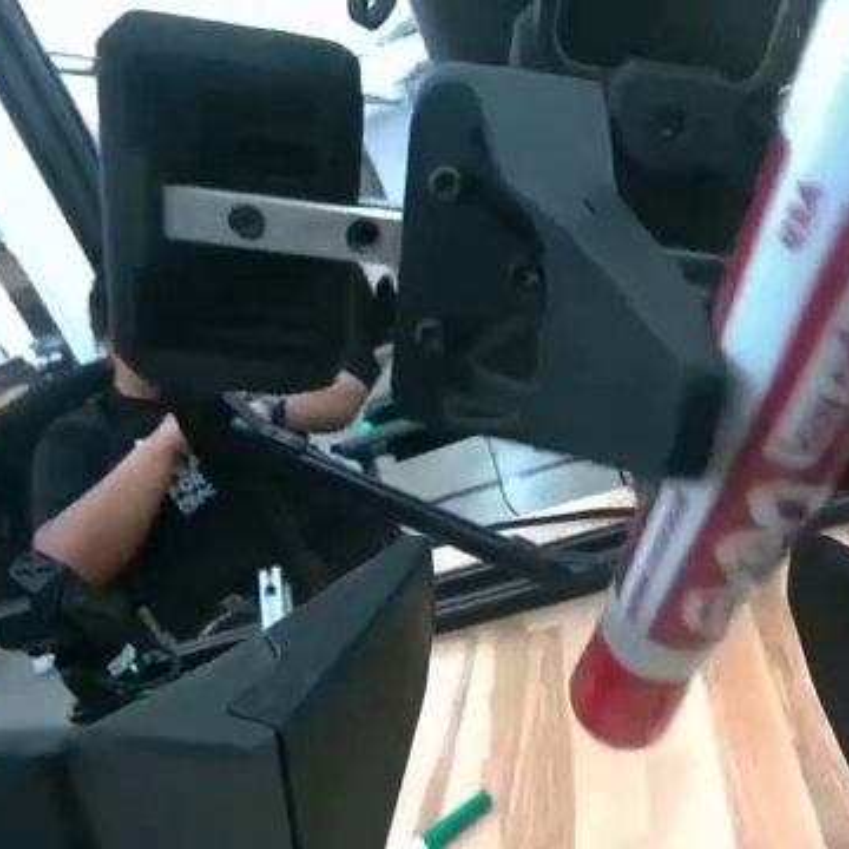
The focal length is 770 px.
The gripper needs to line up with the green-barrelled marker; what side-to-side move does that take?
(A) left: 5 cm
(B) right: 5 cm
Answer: A
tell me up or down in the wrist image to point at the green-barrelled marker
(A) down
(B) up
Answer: A
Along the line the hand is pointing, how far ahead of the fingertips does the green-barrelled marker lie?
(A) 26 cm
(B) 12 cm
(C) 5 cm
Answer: A
